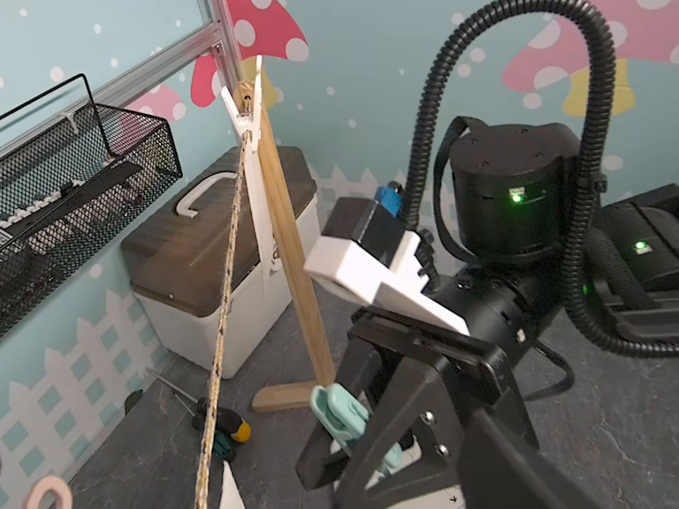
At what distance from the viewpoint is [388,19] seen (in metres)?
0.704

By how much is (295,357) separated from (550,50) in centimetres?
52.8

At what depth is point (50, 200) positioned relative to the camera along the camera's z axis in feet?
1.720

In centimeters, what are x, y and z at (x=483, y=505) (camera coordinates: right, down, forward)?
(2.4, 4.1, 10.5)

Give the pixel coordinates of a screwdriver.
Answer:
(225, 422)

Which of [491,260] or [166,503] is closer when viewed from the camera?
[491,260]

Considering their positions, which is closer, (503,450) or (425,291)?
(503,450)

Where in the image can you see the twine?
[224, 312]

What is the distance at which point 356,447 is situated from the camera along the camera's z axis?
26.4 cm

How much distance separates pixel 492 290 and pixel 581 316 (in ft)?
0.138

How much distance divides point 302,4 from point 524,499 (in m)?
0.771

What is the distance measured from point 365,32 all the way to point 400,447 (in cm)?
60.6

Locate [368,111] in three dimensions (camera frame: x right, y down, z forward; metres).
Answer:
(0.042, -0.223, 0.811)

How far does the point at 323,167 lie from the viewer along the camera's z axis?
0.929 m

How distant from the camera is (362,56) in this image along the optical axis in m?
0.756

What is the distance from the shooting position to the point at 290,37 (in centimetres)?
78.6

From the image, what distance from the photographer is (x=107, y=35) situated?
64.4 cm

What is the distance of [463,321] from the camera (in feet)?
0.917

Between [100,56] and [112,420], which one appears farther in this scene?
[112,420]
